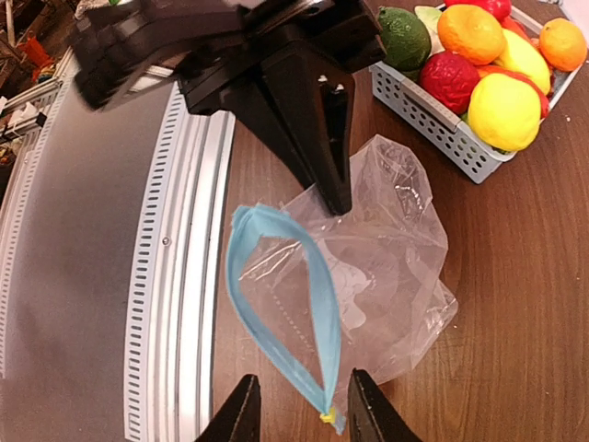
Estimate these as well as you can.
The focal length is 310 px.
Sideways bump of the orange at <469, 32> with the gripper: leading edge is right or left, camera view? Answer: Right.
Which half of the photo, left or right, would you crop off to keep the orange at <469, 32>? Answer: Left.
